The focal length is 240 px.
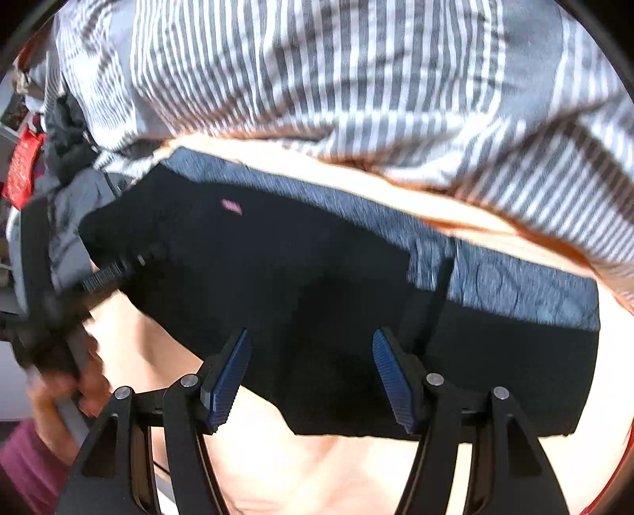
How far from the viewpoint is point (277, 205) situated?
20.7 centimetres

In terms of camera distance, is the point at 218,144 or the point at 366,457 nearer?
the point at 366,457

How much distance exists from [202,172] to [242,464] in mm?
304

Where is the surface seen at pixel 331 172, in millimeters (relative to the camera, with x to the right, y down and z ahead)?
(16, -92, 217)

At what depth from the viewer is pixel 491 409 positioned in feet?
0.173

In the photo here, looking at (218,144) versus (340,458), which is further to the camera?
(218,144)

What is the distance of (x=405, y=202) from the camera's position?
20.6 cm

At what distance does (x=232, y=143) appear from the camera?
0.239m

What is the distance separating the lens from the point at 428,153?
6.28 inches

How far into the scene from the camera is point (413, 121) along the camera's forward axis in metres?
0.145

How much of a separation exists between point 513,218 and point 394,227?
12.6cm

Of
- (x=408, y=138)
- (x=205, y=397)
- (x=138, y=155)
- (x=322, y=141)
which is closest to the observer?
(x=205, y=397)

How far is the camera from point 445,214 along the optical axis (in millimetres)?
198

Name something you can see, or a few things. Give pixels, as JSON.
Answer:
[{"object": "cloth", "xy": [330, 383]}]

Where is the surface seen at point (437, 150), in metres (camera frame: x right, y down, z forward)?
(0.095, -0.092, 0.154)

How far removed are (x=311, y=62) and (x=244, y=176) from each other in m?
0.129

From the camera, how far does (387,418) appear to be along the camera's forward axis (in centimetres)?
15.5

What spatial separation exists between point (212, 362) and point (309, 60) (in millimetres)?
194
